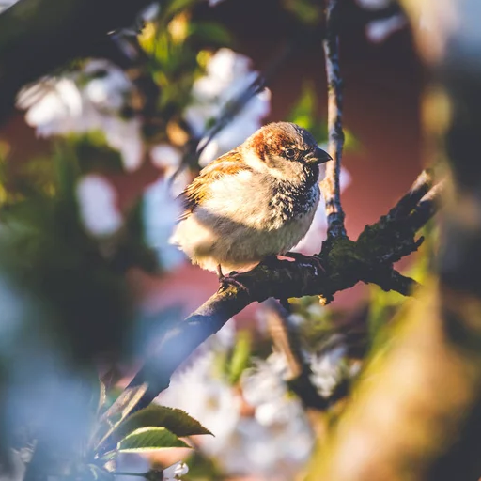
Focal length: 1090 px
<question>Check which of the spot at pixel column 119, row 238 and the dark branch near column 289, row 285 is farther from the camera.</question>
<answer>The dark branch near column 289, row 285.</answer>
<question>what is distance of the spot at pixel column 276, row 6 to the camera
[inches] Round it.</question>
<answer>Approx. 29 inches.</answer>
<question>Is the separation between the spot at pixel column 448, row 352 and the camera under 6 inches? Return a boolean.</question>
<answer>False</answer>
<question>Tell me the distance between the dark branch near column 289, row 285 and the spot at pixel column 285, row 201. [inches] Round it.</question>
<answer>Approx. 6 inches.</answer>
<question>I'm checking: the spot at pixel column 285, row 201 further than 64 inches from the camera? Return a boolean.</question>
<answer>False</answer>
